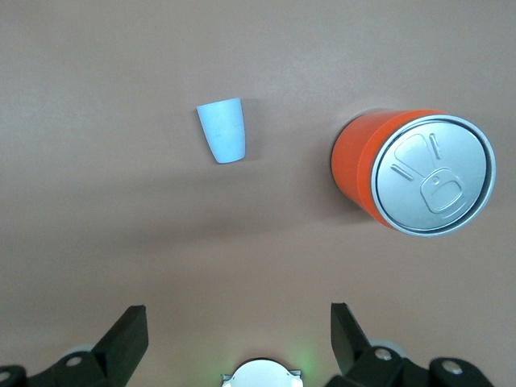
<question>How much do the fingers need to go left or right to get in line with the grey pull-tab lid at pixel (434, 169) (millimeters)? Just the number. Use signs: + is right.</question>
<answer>242</answer>
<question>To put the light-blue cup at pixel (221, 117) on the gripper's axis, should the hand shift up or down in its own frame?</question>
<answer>up</answer>
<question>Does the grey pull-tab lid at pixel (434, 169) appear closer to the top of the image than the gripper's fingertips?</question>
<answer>yep</answer>
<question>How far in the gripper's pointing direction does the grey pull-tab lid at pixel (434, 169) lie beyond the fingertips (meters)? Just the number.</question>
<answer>0.251</answer>
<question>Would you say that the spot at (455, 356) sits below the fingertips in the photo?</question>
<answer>yep</answer>
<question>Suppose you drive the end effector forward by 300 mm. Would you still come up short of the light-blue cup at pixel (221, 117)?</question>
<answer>yep</answer>
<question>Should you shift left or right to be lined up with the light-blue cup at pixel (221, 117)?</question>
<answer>left</answer>
